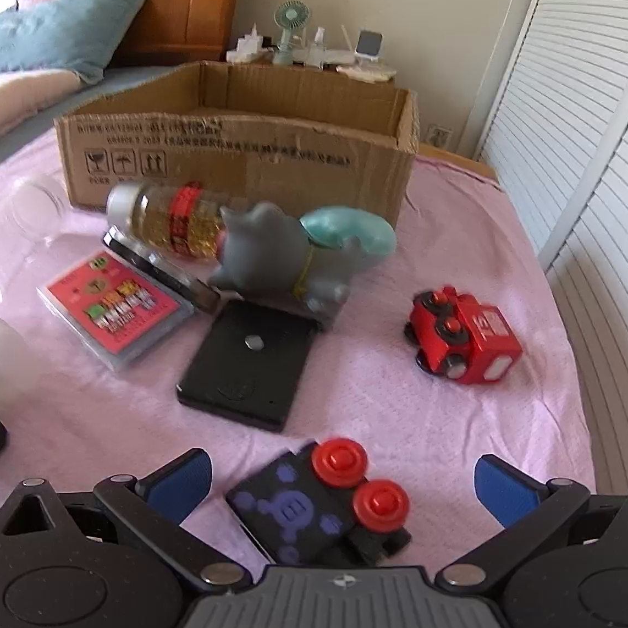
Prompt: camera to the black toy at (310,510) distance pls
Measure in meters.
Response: Approx. 0.126m

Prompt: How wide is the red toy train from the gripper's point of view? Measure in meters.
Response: Approx. 0.061m

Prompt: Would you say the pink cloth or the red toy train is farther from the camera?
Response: The red toy train

